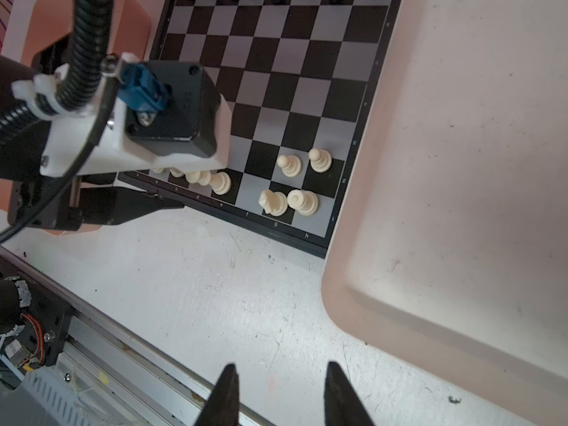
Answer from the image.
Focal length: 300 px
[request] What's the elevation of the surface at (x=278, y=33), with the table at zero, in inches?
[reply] 0.9
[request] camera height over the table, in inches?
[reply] 9.4
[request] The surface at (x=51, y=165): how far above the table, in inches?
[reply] 6.1
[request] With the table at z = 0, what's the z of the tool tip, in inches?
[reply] 5.9
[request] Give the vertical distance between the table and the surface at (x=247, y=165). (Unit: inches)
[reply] 0.9
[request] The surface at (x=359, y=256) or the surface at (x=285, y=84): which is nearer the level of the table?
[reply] surface at (x=359, y=256)
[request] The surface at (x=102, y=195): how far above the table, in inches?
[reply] 4.9
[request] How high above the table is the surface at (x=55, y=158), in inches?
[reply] 6.1
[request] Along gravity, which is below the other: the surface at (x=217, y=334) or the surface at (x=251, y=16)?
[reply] surface at (x=217, y=334)
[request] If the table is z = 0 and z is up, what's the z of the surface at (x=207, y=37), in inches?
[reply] 0.9
